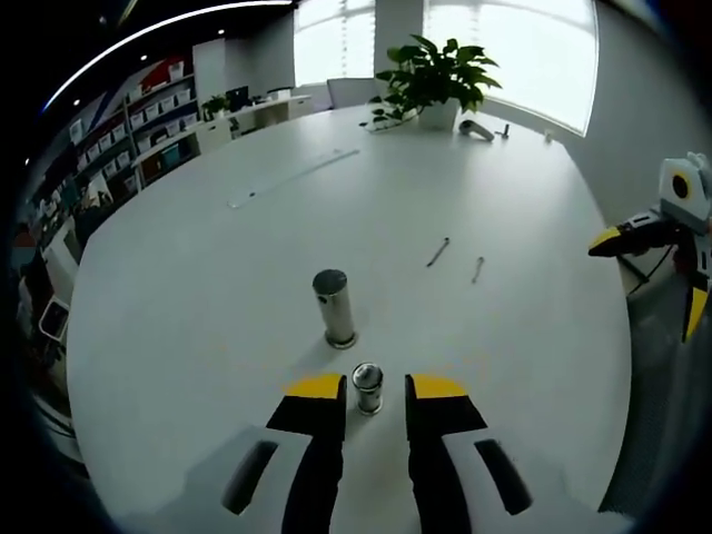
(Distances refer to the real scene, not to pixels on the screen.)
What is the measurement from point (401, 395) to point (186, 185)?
0.62 metres

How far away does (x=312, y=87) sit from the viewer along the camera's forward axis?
9.342 feet

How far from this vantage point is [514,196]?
35.1 cm

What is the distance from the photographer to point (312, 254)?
0.24 meters

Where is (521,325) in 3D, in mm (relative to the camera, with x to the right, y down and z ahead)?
(136, 49, 178)

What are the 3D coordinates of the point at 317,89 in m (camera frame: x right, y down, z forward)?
(-0.851, -2.877, 2.821)

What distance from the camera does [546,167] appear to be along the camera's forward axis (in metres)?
0.54

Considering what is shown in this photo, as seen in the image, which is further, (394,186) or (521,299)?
(394,186)

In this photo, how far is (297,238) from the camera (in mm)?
255

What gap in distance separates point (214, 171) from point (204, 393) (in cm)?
52.6

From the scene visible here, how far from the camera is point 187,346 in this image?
0.16 meters

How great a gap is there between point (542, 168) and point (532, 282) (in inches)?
21.88

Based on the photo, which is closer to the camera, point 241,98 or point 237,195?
point 237,195

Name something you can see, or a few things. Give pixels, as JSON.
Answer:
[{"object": "plant", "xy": [434, 71]}]

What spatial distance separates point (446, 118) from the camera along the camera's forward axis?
64.5 cm

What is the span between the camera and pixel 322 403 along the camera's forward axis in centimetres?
7.9

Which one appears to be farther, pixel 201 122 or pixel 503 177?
pixel 201 122

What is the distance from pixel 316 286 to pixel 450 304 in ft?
0.40
